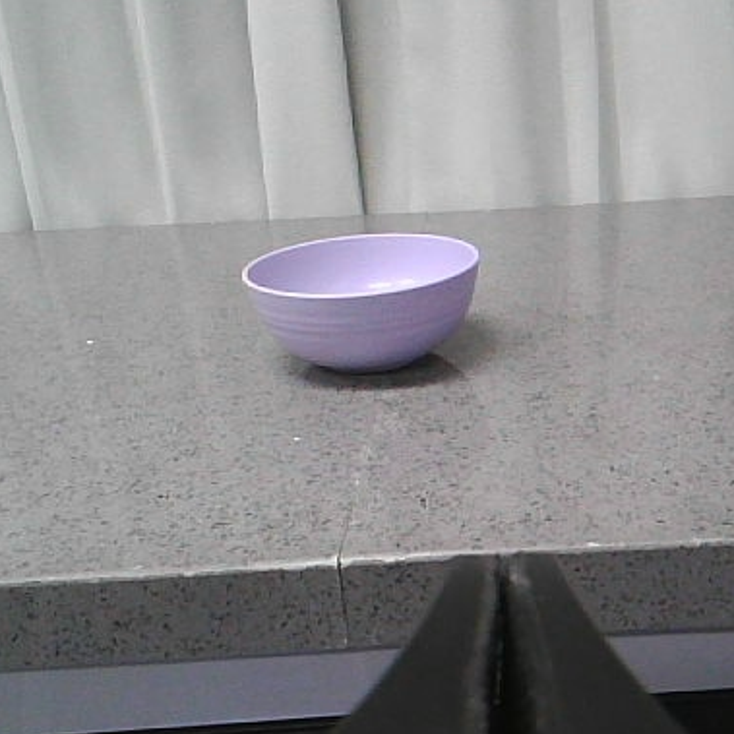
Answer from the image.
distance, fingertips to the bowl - 38.3 cm
